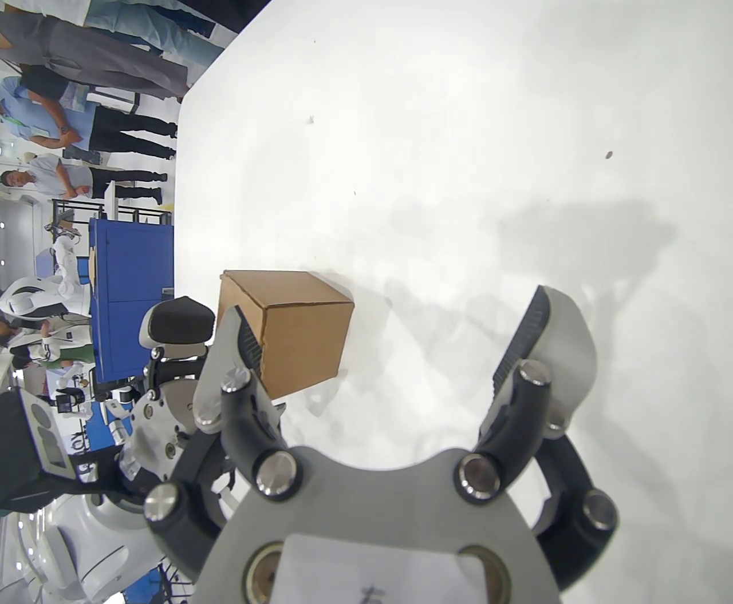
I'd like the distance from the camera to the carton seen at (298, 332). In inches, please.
8.0 in
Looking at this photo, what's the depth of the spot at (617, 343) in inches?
5.0 in
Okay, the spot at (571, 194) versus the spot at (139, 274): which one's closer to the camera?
the spot at (571, 194)
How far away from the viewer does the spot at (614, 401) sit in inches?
5.1 in
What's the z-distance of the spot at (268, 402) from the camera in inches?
3.2 in
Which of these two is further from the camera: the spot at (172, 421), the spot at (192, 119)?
the spot at (192, 119)
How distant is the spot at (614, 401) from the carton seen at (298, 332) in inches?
7.5 in
